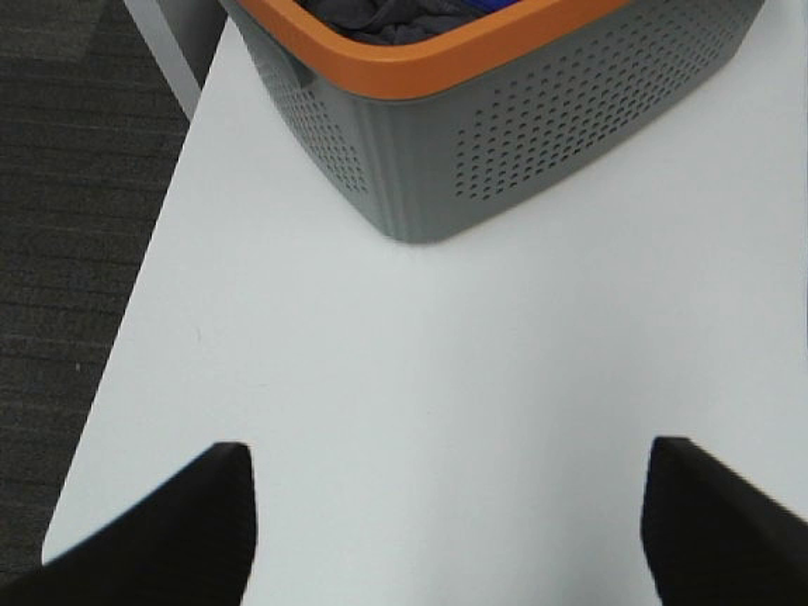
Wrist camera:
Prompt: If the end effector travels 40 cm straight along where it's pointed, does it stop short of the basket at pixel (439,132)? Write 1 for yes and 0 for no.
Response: 0

